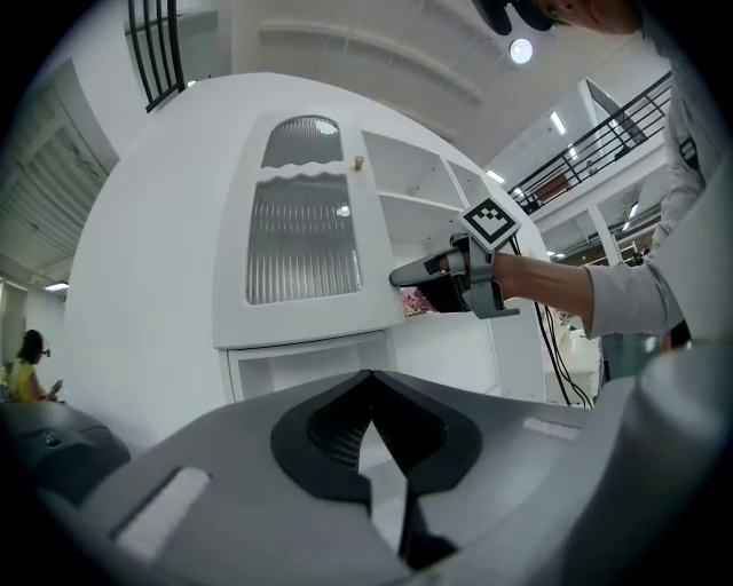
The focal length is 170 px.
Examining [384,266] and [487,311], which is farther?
[384,266]

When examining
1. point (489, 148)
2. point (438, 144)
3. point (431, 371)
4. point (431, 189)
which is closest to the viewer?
point (431, 371)

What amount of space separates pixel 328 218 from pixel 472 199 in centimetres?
79.2

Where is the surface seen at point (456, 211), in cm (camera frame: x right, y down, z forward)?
(28.1, -26.0, 49.2)

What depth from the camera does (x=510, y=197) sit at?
1.441m

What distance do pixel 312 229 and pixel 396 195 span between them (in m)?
0.250

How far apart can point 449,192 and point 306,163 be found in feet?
1.699

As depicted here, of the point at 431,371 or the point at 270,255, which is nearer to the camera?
the point at 270,255

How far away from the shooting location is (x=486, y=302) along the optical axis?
0.199 meters

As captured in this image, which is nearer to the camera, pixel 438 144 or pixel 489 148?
pixel 438 144

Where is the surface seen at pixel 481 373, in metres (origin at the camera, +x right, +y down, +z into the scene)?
(0.510, 0.373, 0.659)

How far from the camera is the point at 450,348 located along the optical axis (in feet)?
2.058

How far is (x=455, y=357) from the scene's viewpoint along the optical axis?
625 mm

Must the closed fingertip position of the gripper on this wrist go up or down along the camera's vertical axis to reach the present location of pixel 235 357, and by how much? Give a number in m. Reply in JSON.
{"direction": "down", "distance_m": 0.047}

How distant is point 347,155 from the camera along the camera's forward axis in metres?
0.349

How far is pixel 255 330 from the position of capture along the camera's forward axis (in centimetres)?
22.7

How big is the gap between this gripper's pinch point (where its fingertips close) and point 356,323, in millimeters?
164

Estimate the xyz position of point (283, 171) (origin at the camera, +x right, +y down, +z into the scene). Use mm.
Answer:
(-181, -256, 301)

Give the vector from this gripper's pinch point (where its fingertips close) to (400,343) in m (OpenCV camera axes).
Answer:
(0.097, 0.122, 0.448)

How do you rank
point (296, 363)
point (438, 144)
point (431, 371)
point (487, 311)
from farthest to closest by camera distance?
point (438, 144), point (431, 371), point (296, 363), point (487, 311)

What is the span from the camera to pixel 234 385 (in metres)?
0.202

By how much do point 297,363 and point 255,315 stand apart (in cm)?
27.3

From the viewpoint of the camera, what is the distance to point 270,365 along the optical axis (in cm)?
41.6

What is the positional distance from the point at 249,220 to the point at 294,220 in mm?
83

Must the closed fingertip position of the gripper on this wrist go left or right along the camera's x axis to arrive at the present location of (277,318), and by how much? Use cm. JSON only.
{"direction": "left", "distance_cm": 14.6}

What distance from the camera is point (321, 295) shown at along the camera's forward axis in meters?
0.274

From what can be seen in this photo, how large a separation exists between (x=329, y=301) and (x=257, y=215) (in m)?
0.209
